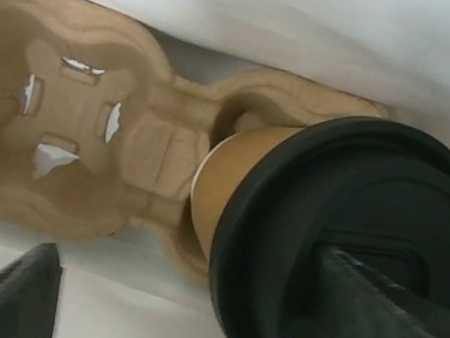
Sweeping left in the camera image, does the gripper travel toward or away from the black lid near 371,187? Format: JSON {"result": "away from"}
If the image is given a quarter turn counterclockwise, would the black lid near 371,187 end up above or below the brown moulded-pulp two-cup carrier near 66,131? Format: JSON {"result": "above"}
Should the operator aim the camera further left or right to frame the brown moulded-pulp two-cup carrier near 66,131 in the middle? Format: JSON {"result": "left"}
